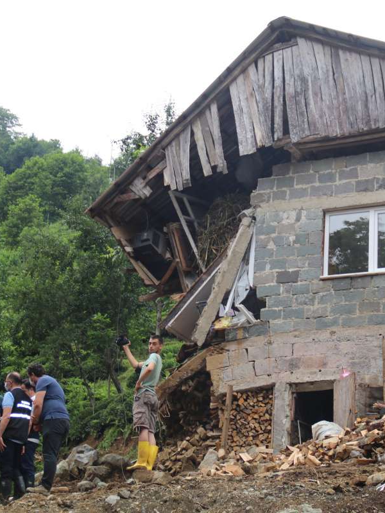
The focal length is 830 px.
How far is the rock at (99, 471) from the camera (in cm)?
1151.6
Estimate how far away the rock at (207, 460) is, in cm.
1193.0
